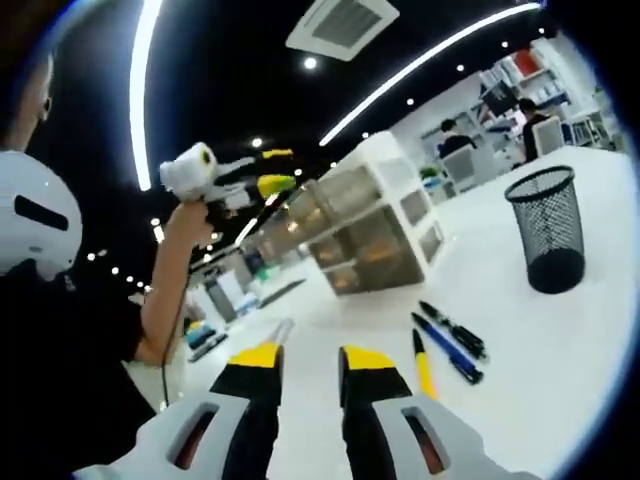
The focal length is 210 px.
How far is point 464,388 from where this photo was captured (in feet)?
0.323

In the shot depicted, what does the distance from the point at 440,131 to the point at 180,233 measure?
5.469 meters

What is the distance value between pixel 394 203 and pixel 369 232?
63 millimetres

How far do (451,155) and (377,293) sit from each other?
6.891 feet

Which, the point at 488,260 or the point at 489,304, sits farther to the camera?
the point at 488,260

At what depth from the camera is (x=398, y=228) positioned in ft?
0.946

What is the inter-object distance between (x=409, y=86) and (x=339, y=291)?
489.3cm

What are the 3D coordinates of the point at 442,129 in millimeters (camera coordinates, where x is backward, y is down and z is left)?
(-1841, -1371, -1490)

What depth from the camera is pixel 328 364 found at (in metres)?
0.237

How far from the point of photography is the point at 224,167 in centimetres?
31.1

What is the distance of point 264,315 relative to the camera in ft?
2.223

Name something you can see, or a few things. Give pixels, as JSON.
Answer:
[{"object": "black mesh pen cup", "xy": [546, 239]}, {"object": "white desk", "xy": [560, 349]}]

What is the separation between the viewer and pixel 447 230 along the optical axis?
47.5cm

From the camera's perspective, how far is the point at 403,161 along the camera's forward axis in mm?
363

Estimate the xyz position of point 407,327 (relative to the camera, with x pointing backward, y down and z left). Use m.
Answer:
(-0.223, 0.095, -0.111)

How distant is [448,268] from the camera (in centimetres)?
29.4

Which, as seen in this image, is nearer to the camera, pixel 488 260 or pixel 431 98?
pixel 488 260

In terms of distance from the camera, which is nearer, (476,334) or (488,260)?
(476,334)
